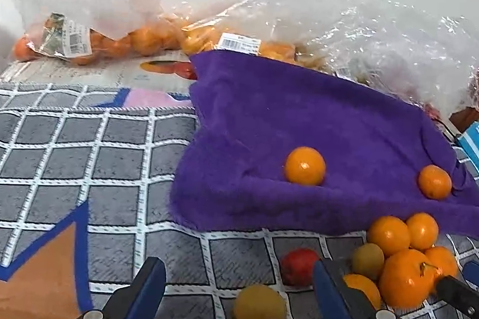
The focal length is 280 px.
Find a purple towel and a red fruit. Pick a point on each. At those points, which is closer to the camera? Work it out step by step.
Purple towel: at (311, 114), depth ≈ 30.1 cm
Red fruit: at (300, 266), depth ≈ 15.2 cm
Comparison: 15.2 < 30.1
Closer to the camera: red fruit
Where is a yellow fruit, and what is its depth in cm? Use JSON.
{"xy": [259, 309], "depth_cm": 12.7}
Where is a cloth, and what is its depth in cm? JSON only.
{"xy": [42, 172], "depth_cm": 16.6}
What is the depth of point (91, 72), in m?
0.27
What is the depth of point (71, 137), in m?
0.20
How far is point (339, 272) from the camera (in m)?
0.10
